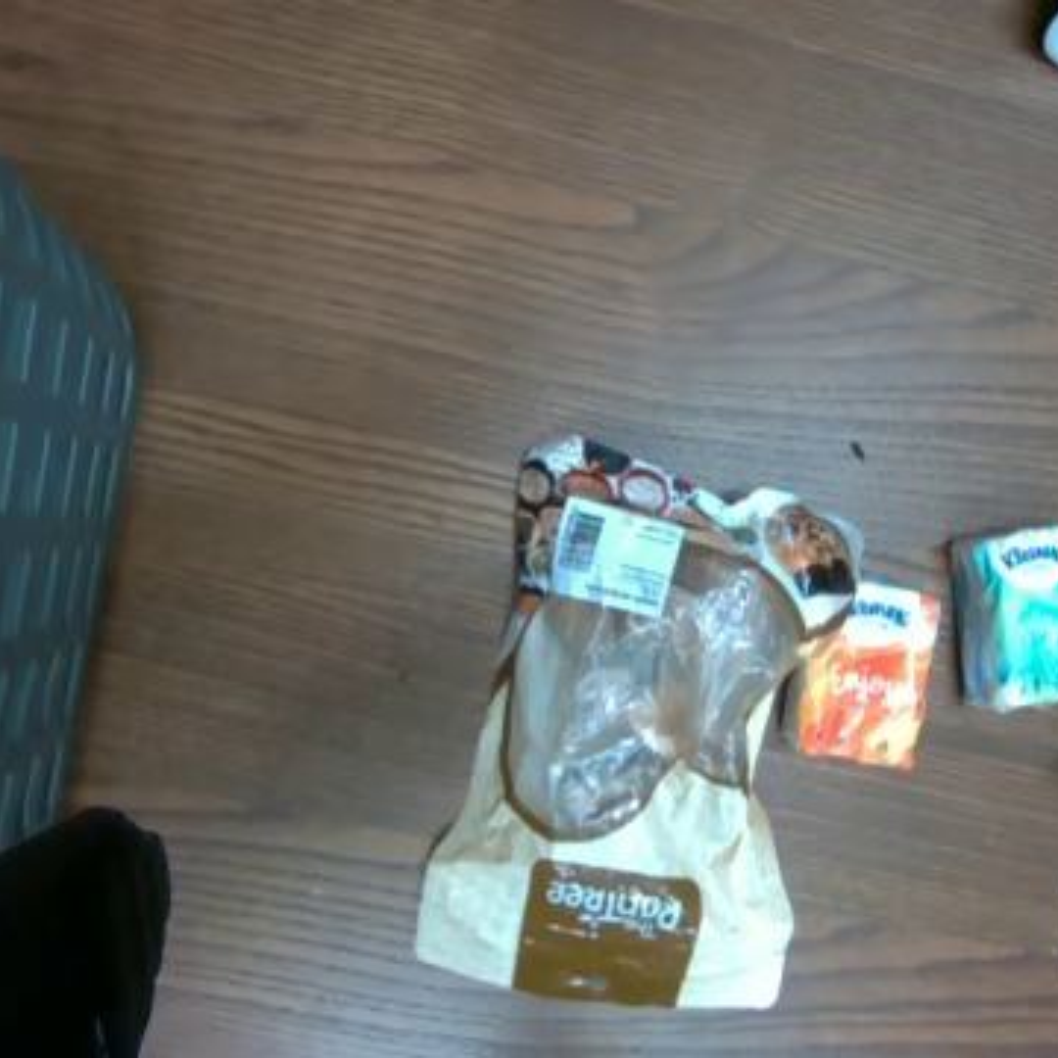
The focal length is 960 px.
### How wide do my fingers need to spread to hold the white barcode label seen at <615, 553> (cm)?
Probably around 4.8 cm.

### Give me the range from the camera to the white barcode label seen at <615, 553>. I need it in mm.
About 378 mm.

